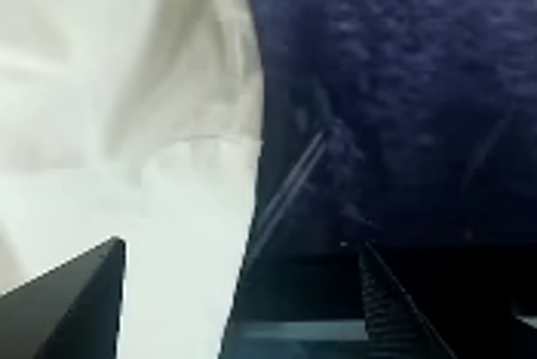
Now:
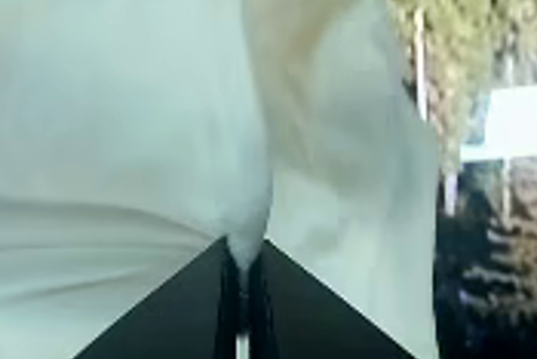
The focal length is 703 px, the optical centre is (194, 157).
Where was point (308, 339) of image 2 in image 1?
on the gripper
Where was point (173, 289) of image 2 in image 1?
on the gripper
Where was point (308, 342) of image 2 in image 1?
on the gripper
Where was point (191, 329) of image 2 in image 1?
on the gripper
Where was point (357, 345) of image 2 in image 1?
on the gripper
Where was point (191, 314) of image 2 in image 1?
on the gripper
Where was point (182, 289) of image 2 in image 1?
on the gripper
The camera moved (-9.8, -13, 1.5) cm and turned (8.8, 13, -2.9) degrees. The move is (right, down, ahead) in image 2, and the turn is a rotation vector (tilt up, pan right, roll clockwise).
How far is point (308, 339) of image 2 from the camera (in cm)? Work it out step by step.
In image 1: it moves with the camera, so can't triangulate
Estimated depth ≈ 11.4 cm
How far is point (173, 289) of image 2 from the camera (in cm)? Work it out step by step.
In image 1: it moves with the camera, so can't triangulate
Estimated depth ≈ 13.3 cm
